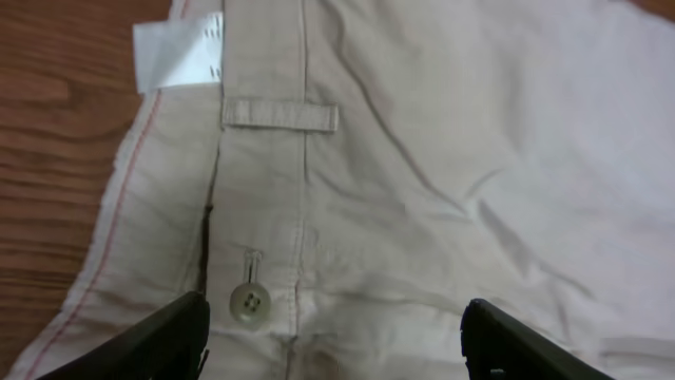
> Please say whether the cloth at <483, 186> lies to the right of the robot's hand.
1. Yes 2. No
1. Yes
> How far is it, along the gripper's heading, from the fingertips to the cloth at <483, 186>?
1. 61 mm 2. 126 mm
2. 126 mm
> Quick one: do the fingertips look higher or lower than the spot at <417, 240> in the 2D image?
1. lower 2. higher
1. lower
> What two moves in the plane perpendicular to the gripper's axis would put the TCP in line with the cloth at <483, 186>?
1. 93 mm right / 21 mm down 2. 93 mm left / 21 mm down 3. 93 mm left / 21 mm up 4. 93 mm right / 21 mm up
1. 93 mm right / 21 mm down
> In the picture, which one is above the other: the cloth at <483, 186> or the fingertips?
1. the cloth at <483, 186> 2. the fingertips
1. the cloth at <483, 186>
